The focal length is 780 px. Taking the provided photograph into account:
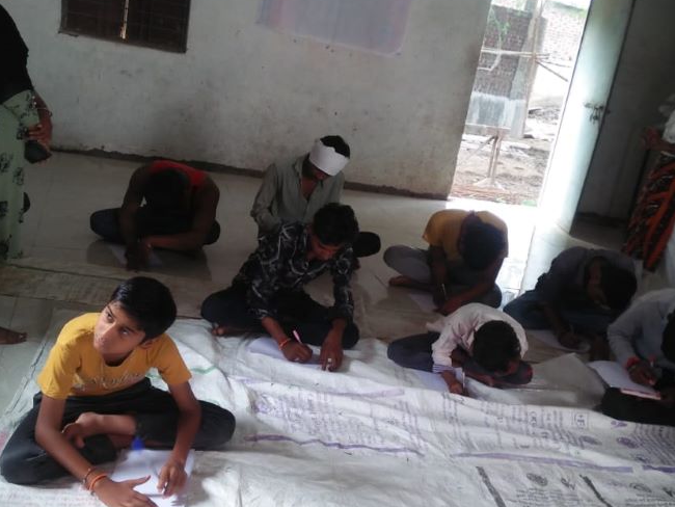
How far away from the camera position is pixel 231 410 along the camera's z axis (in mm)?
2353

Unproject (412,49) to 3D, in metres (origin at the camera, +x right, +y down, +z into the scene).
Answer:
(0.56, -1.52, 5.84)

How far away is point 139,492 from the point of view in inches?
72.8

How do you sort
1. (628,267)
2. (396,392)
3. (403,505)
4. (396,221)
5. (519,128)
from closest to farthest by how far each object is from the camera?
1. (403,505)
2. (396,392)
3. (628,267)
4. (396,221)
5. (519,128)

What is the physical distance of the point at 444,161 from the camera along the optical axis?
618cm

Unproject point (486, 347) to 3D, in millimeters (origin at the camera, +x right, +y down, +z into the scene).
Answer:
(489, 308, 2540)

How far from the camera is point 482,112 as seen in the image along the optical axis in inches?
343

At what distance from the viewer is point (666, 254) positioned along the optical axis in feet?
12.5

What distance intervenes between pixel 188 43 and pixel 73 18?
78cm

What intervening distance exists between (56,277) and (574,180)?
392 cm

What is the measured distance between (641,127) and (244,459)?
5.27m

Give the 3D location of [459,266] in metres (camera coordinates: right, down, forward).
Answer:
(0.59, 0.06, 3.77)

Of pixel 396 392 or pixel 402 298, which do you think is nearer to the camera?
pixel 396 392

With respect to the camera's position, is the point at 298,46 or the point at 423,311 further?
the point at 298,46

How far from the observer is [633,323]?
3084 mm

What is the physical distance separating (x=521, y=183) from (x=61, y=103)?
4720 mm

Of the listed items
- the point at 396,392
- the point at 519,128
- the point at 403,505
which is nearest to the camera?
the point at 403,505

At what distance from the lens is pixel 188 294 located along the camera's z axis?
10.7ft

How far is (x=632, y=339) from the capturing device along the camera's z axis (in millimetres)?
3125

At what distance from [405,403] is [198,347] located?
0.74 meters

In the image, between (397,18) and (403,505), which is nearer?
(403,505)

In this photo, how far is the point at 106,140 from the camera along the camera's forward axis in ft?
18.5

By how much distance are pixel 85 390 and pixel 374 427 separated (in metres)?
0.91
